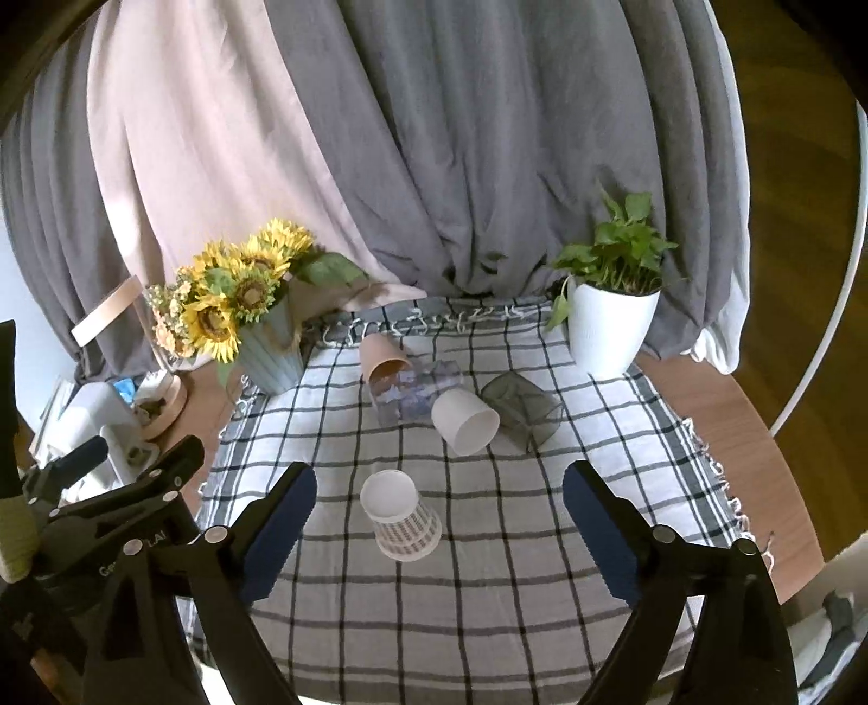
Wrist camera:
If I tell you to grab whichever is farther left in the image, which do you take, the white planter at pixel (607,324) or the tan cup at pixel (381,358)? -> The tan cup
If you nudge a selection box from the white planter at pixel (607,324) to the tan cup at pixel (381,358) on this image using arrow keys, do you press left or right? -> Left
